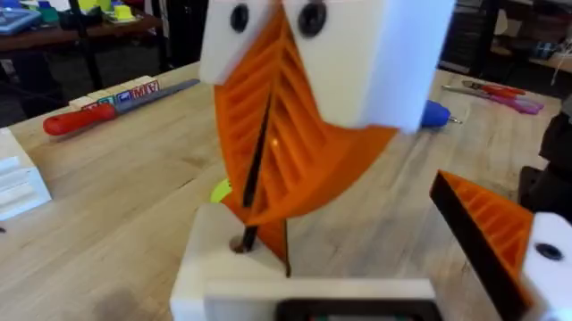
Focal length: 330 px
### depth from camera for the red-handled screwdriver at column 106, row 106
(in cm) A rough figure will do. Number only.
53

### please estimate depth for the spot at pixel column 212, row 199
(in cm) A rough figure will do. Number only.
38

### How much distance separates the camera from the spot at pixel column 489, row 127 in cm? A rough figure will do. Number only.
62

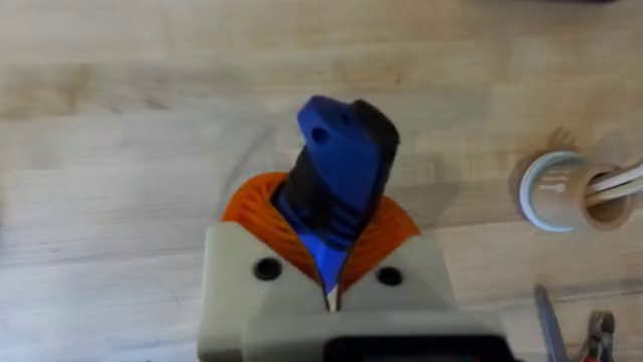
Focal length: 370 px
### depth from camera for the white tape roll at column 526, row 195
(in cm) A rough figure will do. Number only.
37

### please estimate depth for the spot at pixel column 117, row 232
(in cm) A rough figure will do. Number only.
35

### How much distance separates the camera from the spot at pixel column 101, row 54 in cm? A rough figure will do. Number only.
34

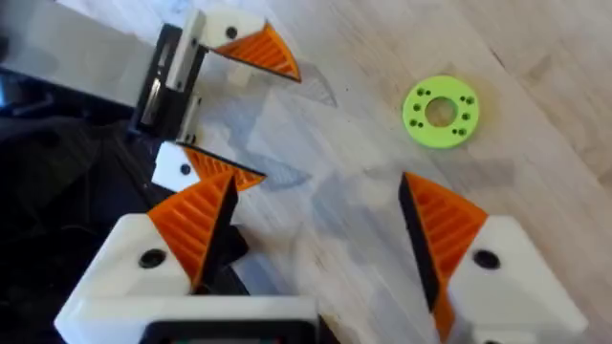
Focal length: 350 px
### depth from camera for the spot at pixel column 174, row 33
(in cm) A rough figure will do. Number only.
29

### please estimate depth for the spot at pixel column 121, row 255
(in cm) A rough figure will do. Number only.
15

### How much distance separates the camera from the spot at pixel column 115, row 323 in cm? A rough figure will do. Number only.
12

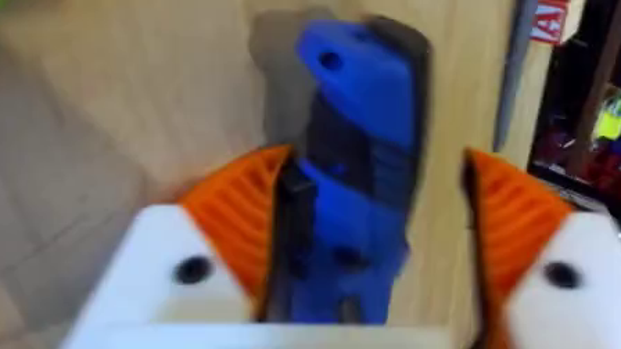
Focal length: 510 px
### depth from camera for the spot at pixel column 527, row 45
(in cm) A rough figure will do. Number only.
34

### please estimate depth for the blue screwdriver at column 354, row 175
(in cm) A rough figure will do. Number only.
19

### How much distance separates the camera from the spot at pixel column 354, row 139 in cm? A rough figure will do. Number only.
19

